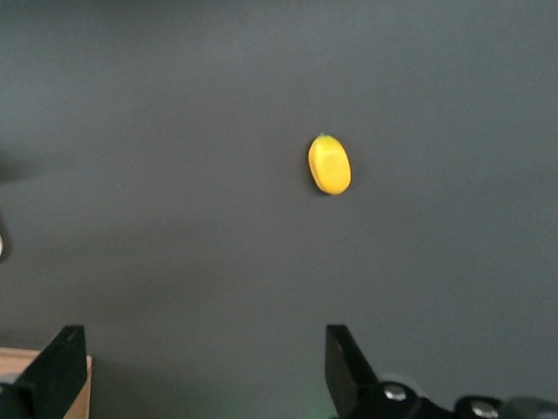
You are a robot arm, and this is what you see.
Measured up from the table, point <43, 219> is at 0.0 cm.
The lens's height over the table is 57.3 cm.
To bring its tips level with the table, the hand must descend 43.5 cm.
